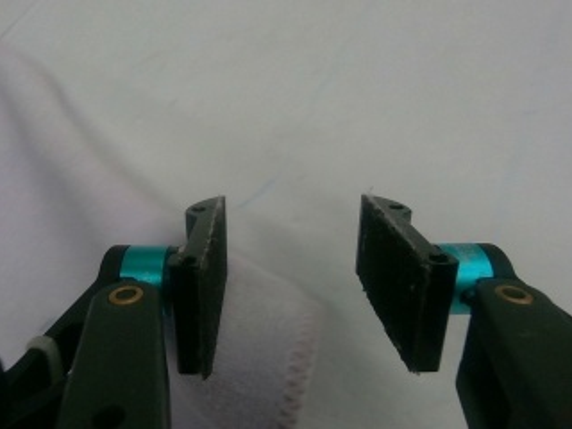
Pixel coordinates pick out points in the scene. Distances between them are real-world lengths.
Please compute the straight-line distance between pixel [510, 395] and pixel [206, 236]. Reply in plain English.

The Euclidean distance from pixel [510, 395] to pixel [206, 236] measures 0.059 m.

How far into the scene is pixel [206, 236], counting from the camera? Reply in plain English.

Pixel [206, 236] appears at a camera distance of 0.083 m.

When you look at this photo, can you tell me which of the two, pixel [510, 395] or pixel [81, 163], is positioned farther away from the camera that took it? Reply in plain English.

Of pixel [510, 395] and pixel [81, 163], the one farther from the camera is pixel [81, 163].

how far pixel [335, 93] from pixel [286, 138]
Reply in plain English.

The real-world distance between pixel [335, 93] and pixel [286, 138] is approximately 0.027 m.

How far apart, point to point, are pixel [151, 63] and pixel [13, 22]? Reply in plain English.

Measured in 3D, the distance from pixel [151, 63] to pixel [13, 22] is 0.068 m.

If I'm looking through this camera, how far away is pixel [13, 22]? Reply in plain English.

In camera coordinates, pixel [13, 22] has a depth of 0.158 m.

